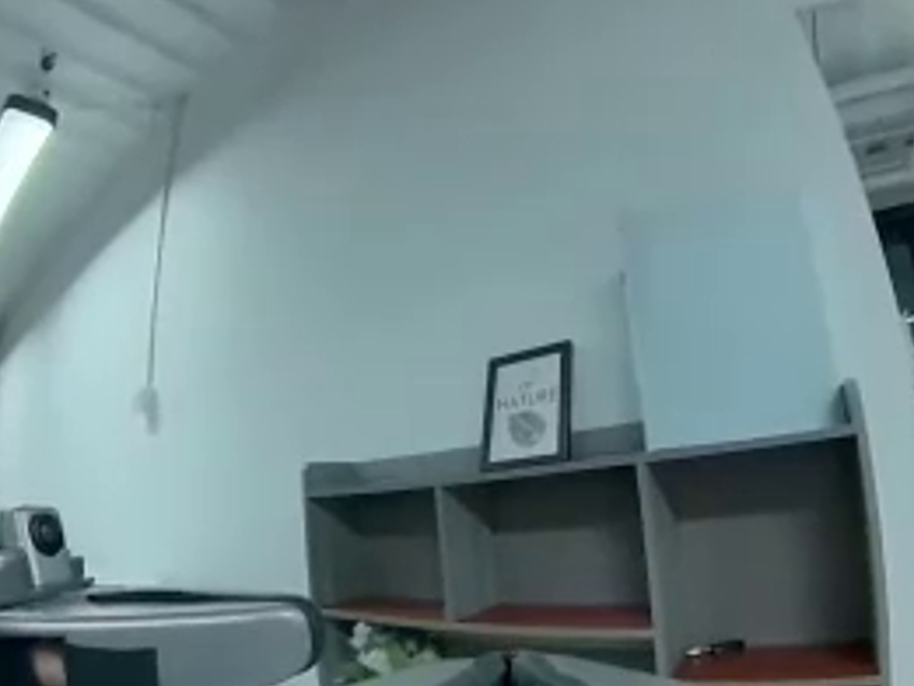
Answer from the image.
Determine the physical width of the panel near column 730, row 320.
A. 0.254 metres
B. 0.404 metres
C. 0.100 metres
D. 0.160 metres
A.
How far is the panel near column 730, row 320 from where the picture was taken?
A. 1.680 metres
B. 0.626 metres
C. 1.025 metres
B.
